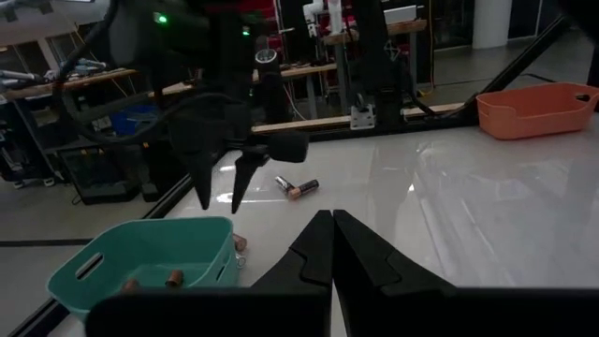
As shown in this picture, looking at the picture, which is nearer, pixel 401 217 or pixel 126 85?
pixel 401 217

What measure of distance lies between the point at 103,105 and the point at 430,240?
396.6cm

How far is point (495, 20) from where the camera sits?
14.492 ft

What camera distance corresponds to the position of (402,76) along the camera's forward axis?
1.877 ft

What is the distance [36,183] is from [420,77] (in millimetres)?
4577

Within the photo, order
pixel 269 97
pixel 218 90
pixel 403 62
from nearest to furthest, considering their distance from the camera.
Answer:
pixel 218 90 < pixel 403 62 < pixel 269 97

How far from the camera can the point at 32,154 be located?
3.119 m

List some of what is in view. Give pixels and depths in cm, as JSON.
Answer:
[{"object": "teal tray", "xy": [150, 262], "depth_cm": 35.0}]

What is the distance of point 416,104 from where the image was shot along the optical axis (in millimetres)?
624

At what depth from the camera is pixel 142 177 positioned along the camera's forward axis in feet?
8.154

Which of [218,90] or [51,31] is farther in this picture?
[51,31]

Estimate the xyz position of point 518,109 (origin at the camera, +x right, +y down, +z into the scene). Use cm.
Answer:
(39.5, -11.1, 54.5)

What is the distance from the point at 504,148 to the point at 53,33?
5418 millimetres

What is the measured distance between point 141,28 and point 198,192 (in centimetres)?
17.8

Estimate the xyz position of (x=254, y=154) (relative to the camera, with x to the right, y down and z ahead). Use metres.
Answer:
(-0.050, -0.017, 0.323)

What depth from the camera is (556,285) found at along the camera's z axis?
0.815ft

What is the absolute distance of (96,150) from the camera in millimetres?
2443

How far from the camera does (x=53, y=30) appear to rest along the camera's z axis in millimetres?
4032
